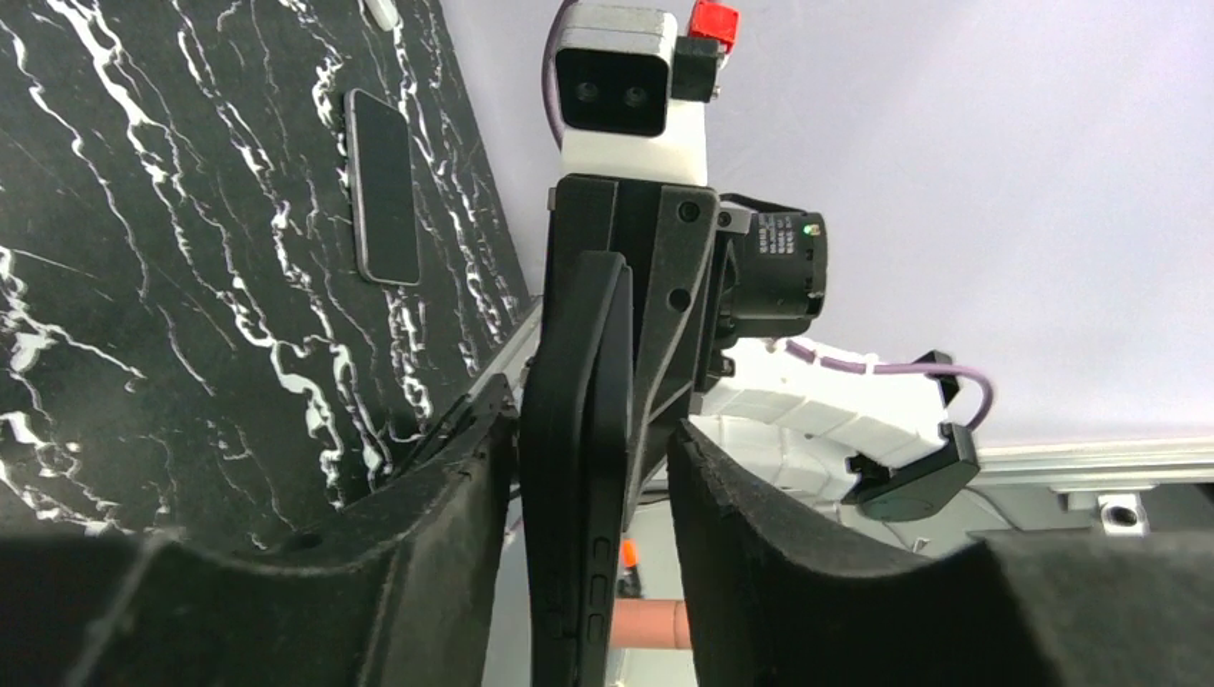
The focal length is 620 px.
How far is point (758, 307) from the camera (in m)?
0.324
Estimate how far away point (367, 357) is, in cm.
45.7
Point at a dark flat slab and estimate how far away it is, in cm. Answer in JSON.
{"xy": [384, 186], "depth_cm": 49.5}
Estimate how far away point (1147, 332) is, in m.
0.656
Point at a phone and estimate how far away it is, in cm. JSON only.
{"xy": [573, 473], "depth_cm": 11.4}
